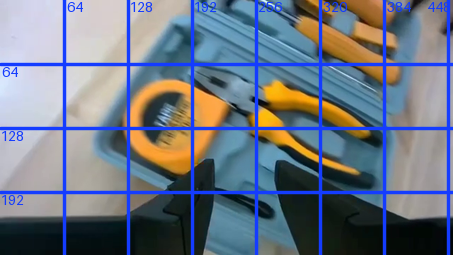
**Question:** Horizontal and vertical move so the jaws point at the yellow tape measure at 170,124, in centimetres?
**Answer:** 4.8 cm left; 0.8 cm up

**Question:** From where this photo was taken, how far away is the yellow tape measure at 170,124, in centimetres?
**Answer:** 14.8 cm

